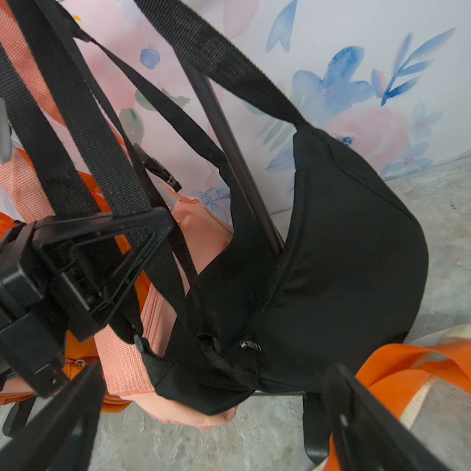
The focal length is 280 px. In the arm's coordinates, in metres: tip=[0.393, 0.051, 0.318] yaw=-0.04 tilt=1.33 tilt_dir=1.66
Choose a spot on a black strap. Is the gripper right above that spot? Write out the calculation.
Black strap: pixel (96, 157)
Going straight down, the gripper lands: below the image
Error right in the image ≈ -0.066 m
Error up in the image ≈ 0.120 m
Image right, in the arm's axes = (cos(yaw), sin(yaw)) = (cos(-0.04), sin(-0.04)) = (0.999, -0.040)
Image up, in the arm's axes = (-sin(yaw), cos(yaw)) = (0.040, 0.999)
Move = error right × image right + error up × image up = -0.066 × (0.999, -0.040) + 0.120 × (0.040, 0.999) = (-0.061, 0.123) m
Target = tip + move = (0.393, 0.051) + (-0.061, 0.123) = (0.332, 0.174) m
Distance to move = √((-0.061)² + 0.123²) = 0.137 m
Lined up (within 0.02 m)? 0.137 ≥ 0.02, so no
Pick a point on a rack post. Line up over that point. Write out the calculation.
Rack post: pixel (218, 118)
Going straight down, the gripper lands: below the image
Error right in the image ≈ 0.005 m
Error up in the image ≈ 0.165 m
Image right, in the arm's axes = (cos(yaw), sin(yaw)) = (cos(-0.04), sin(-0.04)) = (0.999, -0.040)
Image up, in the arm's axes = (-sin(yaw), cos(yaw)) = (0.040, 0.999)
Move = error right × image right + error up × image up = 0.005 × (0.999, -0.040) + 0.165 × (0.040, 0.999) = (0.012, 0.165) m
Target = tip + move = (0.393, 0.051) + (0.012, 0.165) = (0.405, 0.216) m
Distance to move = √(0.012² + 0.165²) = 0.165 m
Lined up before the move (within 0.02 m)? 0.165 ≥ 0.02, so no
